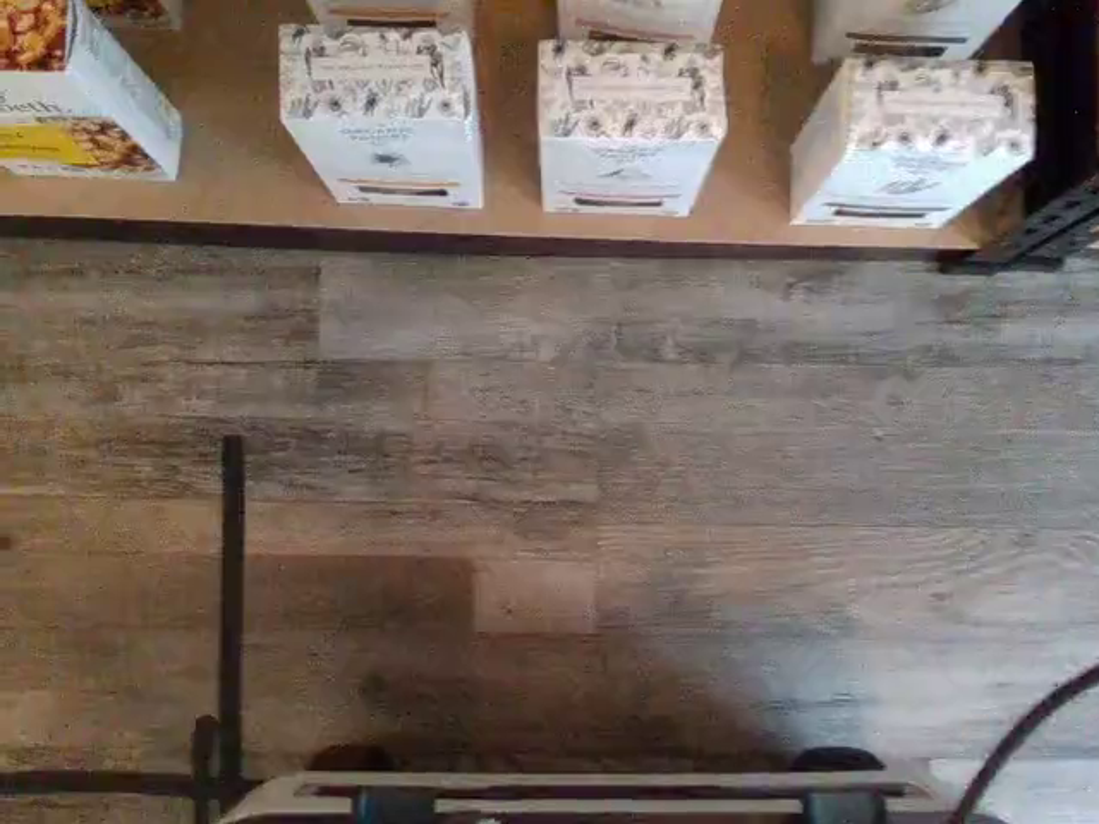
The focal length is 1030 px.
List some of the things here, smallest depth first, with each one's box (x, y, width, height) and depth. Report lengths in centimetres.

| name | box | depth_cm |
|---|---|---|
| white floral box | [792, 58, 243, 170] | 67.0 |
| white floral box | [280, 26, 203, 182] | 67.3 |
| white floral box | [537, 41, 189, 175] | 67.4 |
| white floral box | [0, 0, 182, 180] | 70.2 |

